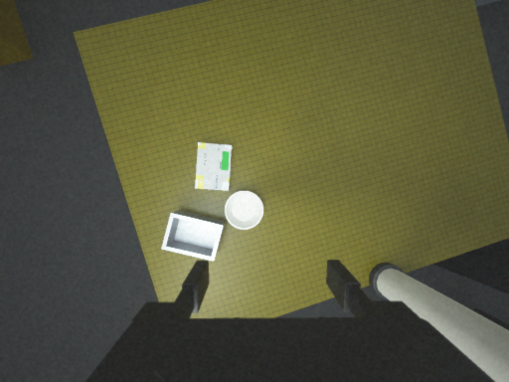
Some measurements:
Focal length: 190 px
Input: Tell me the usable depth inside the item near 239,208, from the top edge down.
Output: 0.02 m.
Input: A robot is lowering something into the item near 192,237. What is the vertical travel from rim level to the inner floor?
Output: 0.05 m.
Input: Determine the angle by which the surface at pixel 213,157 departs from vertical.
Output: 90 deg.
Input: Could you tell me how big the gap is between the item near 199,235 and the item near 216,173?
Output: 0.06 m.
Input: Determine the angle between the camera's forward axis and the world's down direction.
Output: 4 deg.
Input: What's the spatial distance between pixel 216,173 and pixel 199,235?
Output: 0.16 m.
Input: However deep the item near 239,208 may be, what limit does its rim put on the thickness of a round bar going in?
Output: 0.09 m.
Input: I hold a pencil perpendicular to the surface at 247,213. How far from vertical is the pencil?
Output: 1 deg.
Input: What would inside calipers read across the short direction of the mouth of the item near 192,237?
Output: 0.07 m.
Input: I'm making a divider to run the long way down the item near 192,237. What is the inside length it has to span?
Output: 0.10 m.
